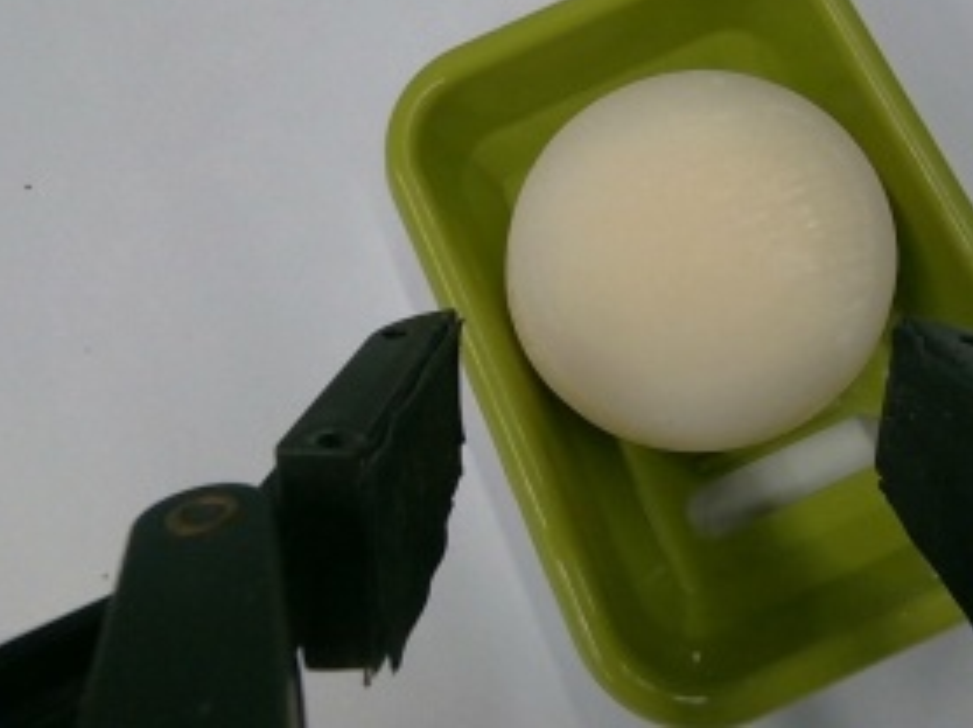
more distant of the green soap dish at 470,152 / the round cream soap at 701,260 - the green soap dish
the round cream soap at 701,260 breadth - 0.07 m
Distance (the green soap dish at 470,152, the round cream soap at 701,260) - 0.06 m
